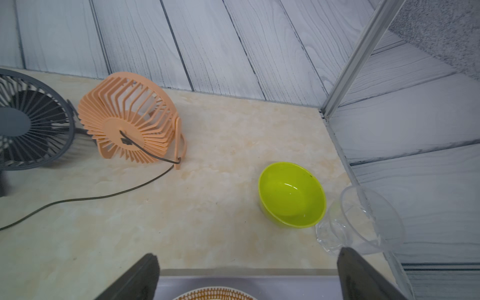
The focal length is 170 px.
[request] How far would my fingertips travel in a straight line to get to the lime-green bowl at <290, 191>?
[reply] 24.1 centimeters.
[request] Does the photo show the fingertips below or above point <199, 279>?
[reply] Above.
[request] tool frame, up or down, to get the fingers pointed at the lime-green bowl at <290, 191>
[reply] Down.
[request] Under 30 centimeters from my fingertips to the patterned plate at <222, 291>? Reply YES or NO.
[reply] YES.
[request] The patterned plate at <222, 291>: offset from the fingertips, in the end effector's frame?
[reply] Left: 2.4 centimeters / down: 13.8 centimeters / forward: 5.6 centimeters.
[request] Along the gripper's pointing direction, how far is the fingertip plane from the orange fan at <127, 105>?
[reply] 21.4 centimeters.
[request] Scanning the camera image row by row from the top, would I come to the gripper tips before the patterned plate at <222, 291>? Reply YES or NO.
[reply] YES.
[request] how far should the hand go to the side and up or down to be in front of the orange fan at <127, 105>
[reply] Left: 18.3 centimeters / up: 4.0 centimeters.
